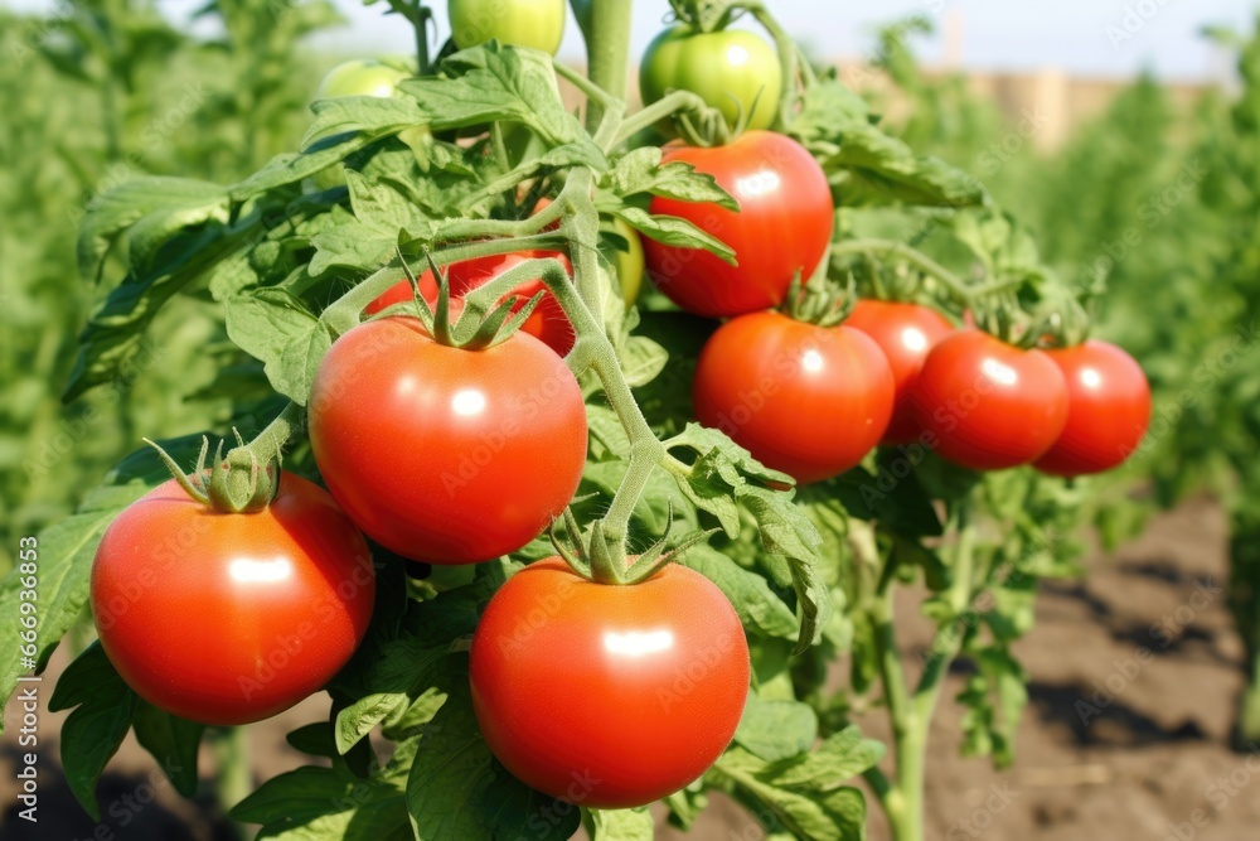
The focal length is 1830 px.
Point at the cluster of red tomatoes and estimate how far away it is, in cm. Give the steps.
Pixel: (870, 351)
Endpoints: (647, 245), (1115, 464)
Span in the image = √((1115 - 647)² + (464 - 245)²) = 517 px
Real span ≈ 17.9 cm
Distance = focal length · real span / span in the image = 1830 · 17.9 / 517 = 63.4 cm
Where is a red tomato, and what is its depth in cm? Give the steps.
Pixel: (231, 600)
Endpoints: (95, 615), (374, 585)
Span in the image = √((374 - 95)² + (615 - 585)²) = 281 px
Real span ≈ 7.5 cm
Distance = focal length · real span / span in the image = 1830 · 7.5 / 281 = 48.8 cm
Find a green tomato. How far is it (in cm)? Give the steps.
Pixel: (716, 72)
Endpoints: (644, 54), (780, 88)
Span in the image = √((780 - 644)² + (88 - 54)²) = 140 px
Real span ≈ 5.1 cm
Distance = focal length · real span / span in the image = 1830 · 5.1 / 140 = 66.7 cm
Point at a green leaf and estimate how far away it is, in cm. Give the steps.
Pixel: (766, 510)
Endpoints: (688, 424), (829, 618)
Span in the image = √((829 - 688)² + (618 - 424)²) = 240 px
Real span ≈ 6.5 cm
Distance = focal length · real span / span in the image = 1830 · 6.5 / 240 = 49.6 cm
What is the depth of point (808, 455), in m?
0.619
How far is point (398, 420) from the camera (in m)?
0.468
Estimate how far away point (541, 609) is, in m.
0.487
